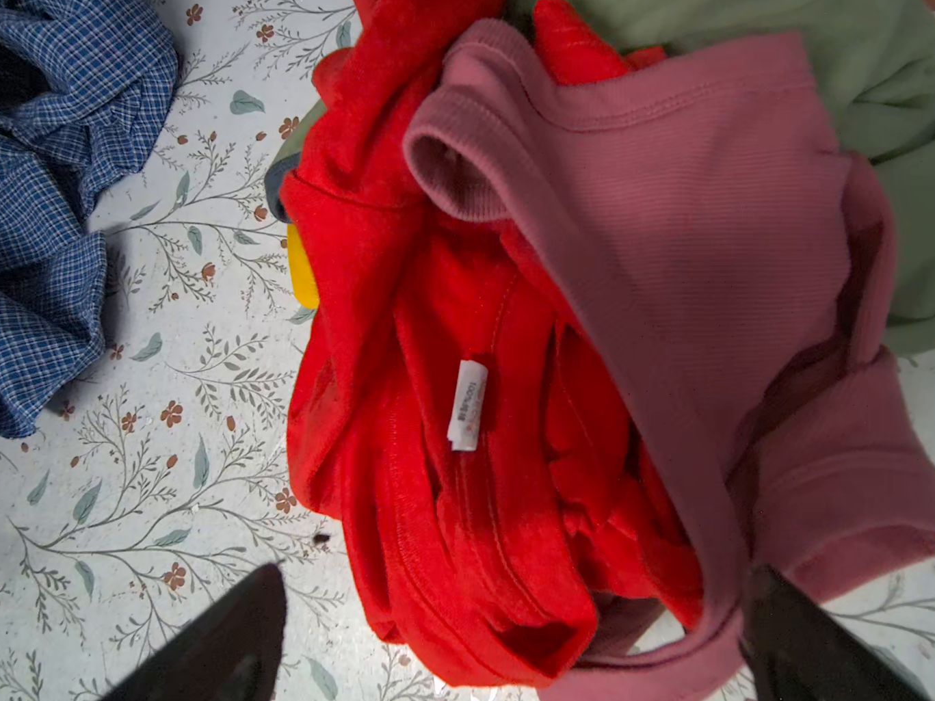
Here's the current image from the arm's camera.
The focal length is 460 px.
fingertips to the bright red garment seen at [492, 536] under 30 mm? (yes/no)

No.

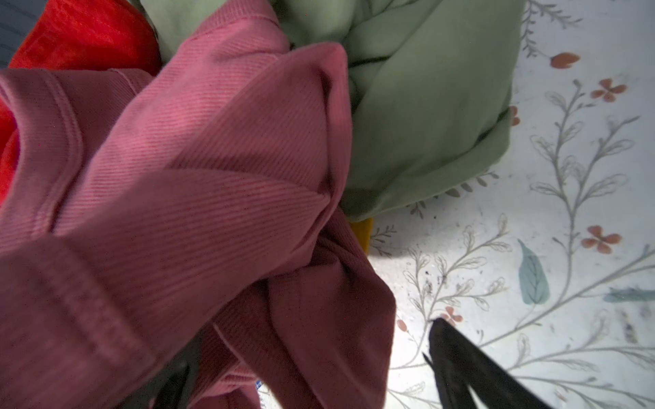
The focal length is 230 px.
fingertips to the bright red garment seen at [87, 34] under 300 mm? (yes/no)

Yes.

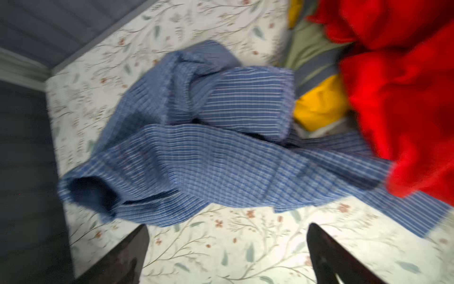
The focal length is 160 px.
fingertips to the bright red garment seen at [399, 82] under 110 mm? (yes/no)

No.

